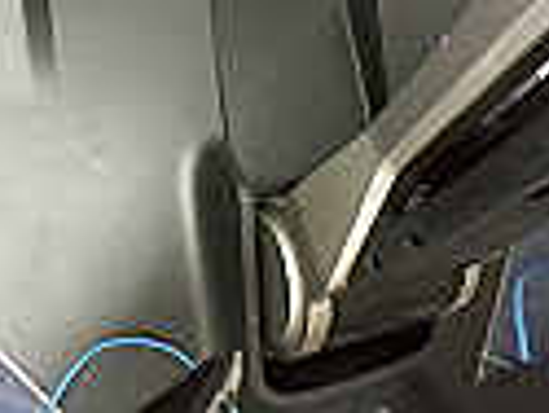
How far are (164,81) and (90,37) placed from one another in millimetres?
60

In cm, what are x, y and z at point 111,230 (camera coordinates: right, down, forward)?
(-12.0, 1.8, 29.6)

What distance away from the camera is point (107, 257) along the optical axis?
11.55 inches

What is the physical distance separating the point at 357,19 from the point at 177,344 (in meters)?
0.393

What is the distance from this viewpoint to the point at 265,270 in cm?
29.9

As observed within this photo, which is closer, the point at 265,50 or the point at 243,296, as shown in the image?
the point at 243,296

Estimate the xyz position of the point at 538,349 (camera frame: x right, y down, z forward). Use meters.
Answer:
(0.740, 0.401, 1.063)

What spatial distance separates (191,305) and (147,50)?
206 millimetres

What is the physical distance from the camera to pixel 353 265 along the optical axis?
237 millimetres

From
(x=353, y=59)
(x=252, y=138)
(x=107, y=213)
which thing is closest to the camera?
(x=107, y=213)

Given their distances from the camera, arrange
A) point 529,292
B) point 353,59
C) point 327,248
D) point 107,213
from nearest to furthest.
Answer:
point 327,248 < point 107,213 < point 353,59 < point 529,292

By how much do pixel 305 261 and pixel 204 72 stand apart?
7.36 inches

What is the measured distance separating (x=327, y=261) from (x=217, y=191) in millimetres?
114

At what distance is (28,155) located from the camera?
27.8cm

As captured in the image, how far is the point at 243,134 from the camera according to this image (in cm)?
37.7

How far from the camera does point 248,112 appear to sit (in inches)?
15.05

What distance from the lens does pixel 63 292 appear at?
0.916 ft

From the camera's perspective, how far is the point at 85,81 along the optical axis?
29.8cm

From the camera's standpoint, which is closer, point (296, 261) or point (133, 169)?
point (296, 261)

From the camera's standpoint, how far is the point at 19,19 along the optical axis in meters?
0.284

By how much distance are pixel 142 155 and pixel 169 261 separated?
0.277 ft

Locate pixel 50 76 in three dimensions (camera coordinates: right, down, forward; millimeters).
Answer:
(-160, -92, 289)

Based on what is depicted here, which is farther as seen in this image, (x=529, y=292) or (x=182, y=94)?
(x=529, y=292)
